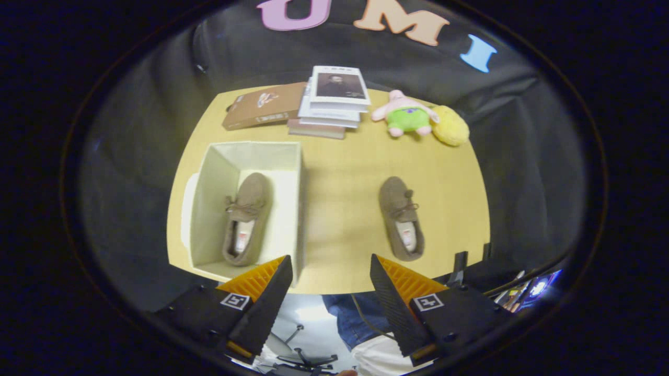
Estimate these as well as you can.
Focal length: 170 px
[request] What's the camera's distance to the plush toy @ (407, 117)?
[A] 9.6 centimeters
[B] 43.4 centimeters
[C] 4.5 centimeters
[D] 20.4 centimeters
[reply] B
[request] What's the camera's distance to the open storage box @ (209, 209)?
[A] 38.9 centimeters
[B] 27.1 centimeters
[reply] B
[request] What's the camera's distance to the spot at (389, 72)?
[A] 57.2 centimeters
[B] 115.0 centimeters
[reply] A
